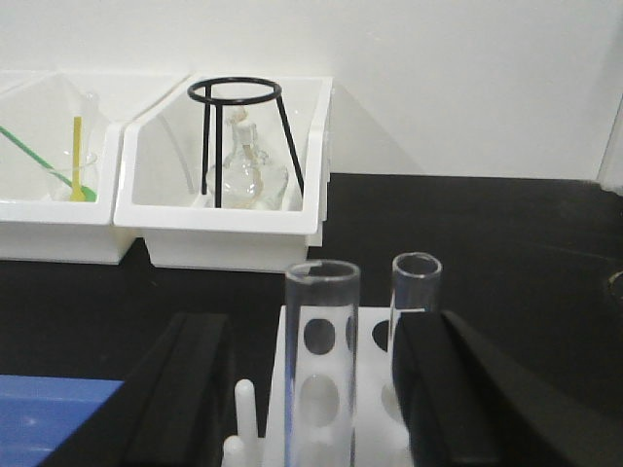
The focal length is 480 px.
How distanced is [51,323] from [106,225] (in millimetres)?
79

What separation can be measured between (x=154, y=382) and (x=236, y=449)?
13.4 centimetres

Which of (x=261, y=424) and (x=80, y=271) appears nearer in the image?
(x=261, y=424)

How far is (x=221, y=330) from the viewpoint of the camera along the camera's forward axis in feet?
0.34

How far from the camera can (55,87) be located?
1.742 ft

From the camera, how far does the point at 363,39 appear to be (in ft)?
1.68

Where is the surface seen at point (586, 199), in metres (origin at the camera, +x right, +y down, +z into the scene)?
(0.292, -0.021, 0.522)

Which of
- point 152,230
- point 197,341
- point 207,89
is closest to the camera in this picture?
point 197,341

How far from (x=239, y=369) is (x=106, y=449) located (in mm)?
251

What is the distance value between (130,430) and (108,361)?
0.27m

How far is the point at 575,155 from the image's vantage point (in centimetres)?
55.6

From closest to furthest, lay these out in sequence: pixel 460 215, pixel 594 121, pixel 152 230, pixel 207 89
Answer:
pixel 152 230, pixel 207 89, pixel 460 215, pixel 594 121

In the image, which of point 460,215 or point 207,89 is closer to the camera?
point 207,89

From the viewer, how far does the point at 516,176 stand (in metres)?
0.57

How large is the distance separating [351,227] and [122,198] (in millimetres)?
210

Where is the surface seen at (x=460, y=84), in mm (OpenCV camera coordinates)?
(161, -147, 528)

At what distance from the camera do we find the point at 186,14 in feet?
1.68

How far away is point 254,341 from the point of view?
33.3 cm

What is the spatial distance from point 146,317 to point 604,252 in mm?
391

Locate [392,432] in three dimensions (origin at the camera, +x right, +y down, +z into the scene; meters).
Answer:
(0.026, 0.070, 0.160)

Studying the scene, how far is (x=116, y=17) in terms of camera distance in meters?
0.52

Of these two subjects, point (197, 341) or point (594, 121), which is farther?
point (594, 121)

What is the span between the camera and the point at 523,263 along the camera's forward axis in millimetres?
419
